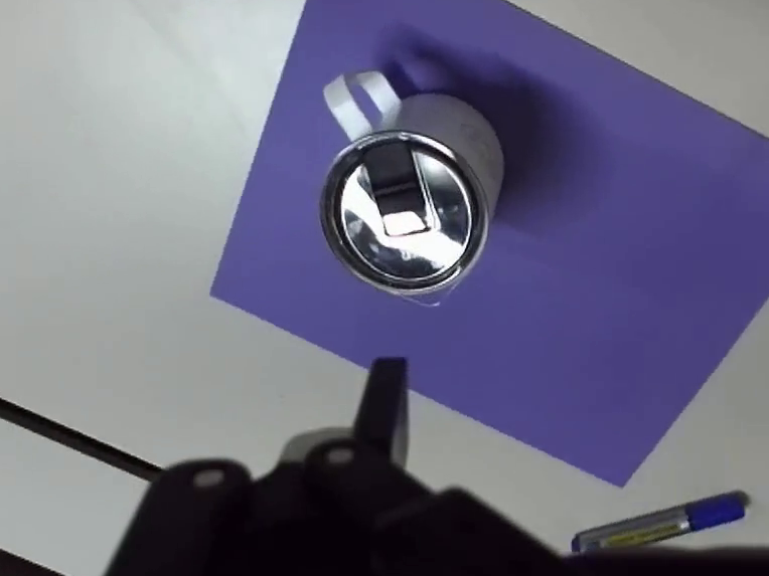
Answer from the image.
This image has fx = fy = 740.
Q: Would you mind estimating how wide the lid is, in mm?
A: 83
